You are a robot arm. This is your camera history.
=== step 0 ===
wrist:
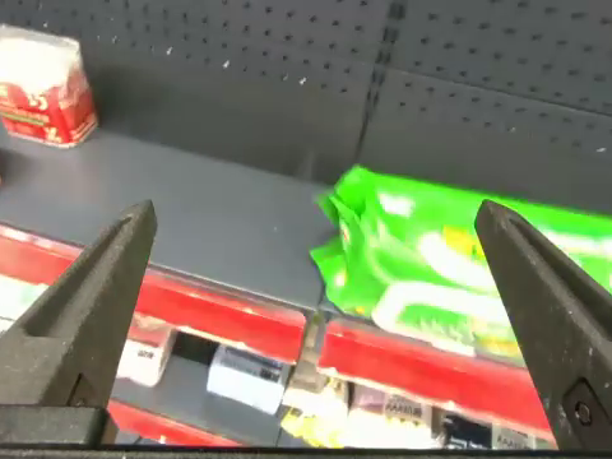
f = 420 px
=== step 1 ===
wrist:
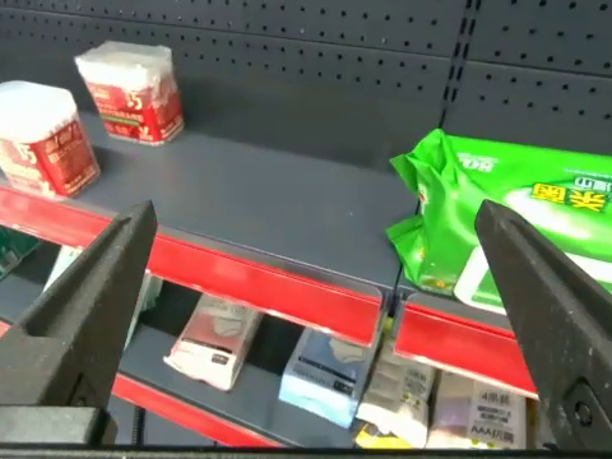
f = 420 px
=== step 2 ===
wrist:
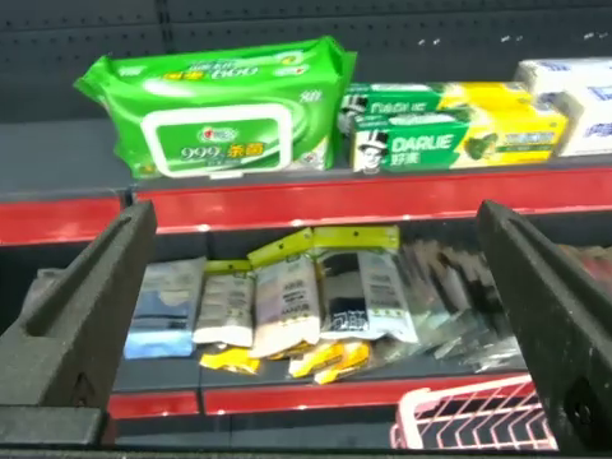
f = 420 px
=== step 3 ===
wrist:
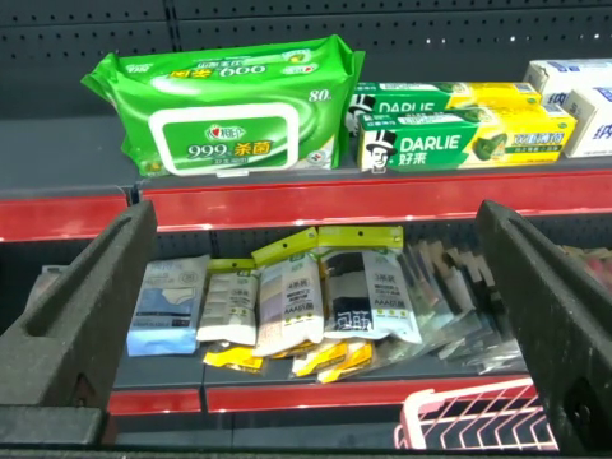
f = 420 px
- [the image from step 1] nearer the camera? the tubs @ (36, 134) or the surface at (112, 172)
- the tubs @ (36, 134)
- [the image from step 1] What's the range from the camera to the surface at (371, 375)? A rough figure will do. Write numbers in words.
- sixty-eight centimetres
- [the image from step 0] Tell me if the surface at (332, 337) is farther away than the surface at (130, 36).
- nope
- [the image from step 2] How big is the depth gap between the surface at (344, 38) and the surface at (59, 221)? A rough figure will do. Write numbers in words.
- twenty-one centimetres
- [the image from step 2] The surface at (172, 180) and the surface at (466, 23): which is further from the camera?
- the surface at (466, 23)
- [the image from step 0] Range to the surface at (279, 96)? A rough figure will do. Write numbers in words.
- fifty centimetres
